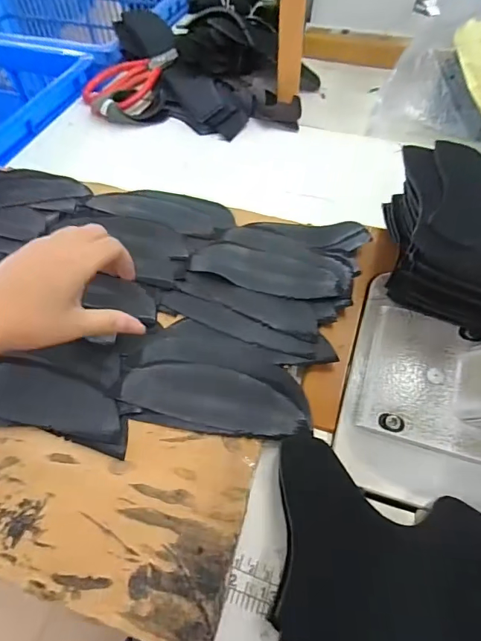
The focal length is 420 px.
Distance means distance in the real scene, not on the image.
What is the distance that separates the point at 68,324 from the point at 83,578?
0.531ft

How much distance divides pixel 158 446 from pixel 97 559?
0.251 feet

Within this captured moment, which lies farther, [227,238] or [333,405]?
[227,238]

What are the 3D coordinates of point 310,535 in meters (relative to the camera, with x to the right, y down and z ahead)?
(0.042, 0.127, 0.251)

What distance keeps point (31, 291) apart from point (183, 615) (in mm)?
220

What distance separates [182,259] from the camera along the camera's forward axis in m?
0.39

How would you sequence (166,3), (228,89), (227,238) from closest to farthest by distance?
(227,238), (228,89), (166,3)

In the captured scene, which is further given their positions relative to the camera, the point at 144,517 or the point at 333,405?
the point at 333,405

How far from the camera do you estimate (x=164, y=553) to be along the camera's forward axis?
0.854ft

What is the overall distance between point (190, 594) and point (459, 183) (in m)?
0.31

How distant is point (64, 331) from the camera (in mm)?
299

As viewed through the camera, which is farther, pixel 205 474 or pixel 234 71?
pixel 234 71

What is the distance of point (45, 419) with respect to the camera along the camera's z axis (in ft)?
1.02

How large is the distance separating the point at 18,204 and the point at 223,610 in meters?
0.42

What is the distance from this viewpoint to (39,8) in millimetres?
1096

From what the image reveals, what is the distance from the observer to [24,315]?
0.916ft

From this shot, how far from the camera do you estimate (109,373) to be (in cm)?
33.1

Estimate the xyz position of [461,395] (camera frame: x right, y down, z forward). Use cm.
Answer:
(15.2, 5.2, 29.1)

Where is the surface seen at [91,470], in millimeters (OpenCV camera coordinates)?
(-103, 104, 292)

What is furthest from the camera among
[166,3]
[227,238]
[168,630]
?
[166,3]

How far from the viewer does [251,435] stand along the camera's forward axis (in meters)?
0.30

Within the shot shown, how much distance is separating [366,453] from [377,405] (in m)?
0.03

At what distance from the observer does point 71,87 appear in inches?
23.92
